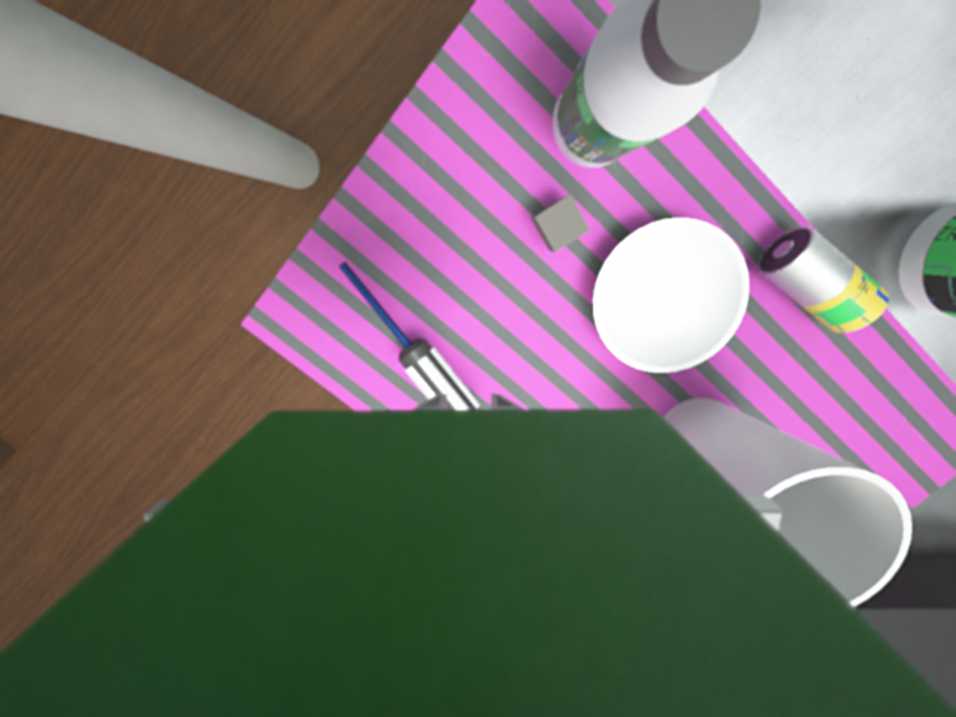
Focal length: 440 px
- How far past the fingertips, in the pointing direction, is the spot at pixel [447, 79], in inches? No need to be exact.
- 5 inches
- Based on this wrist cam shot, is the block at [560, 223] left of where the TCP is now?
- no
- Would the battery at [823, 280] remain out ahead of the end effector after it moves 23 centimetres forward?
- no
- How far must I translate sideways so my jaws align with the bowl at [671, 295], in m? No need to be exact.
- right: 0.12 metres
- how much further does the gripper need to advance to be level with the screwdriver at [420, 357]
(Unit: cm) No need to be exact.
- 11 centimetres
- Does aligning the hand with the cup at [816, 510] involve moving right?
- yes
